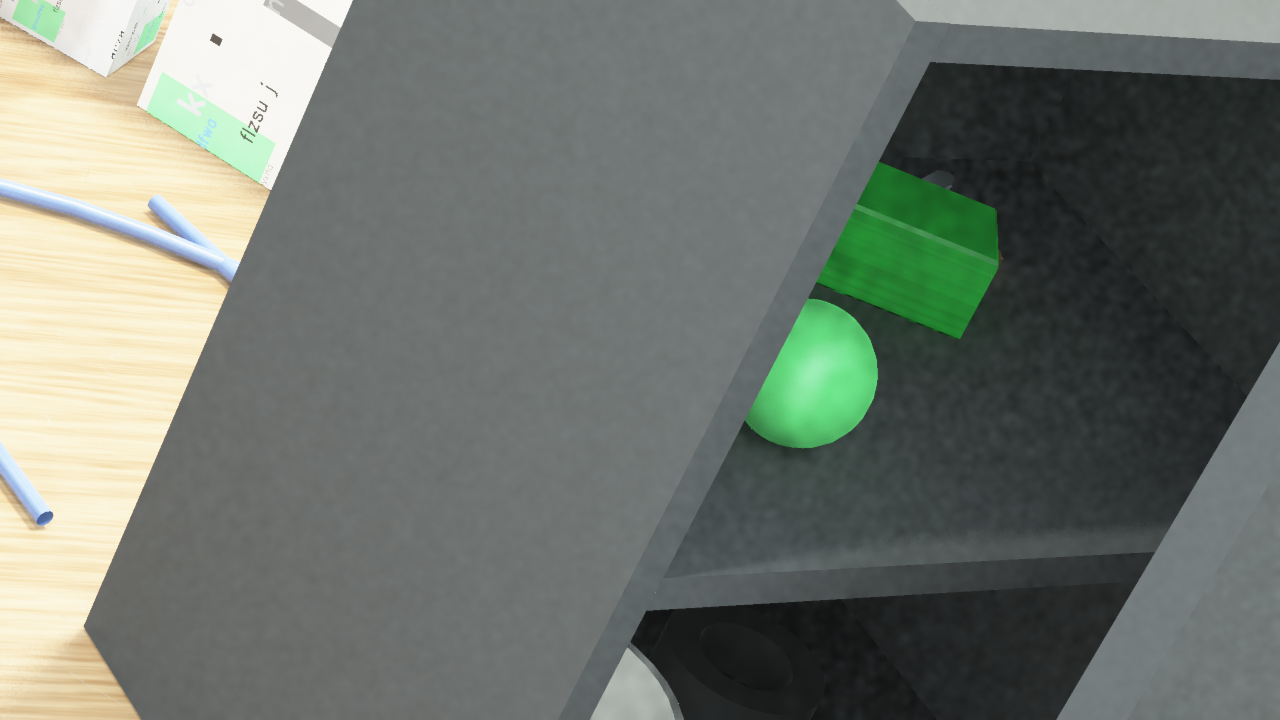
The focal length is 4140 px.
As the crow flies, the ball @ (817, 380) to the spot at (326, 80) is 160 mm.
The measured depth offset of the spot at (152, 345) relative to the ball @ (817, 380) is 281 mm.
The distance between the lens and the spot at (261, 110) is 1462 mm.
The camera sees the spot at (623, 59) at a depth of 1023 mm.
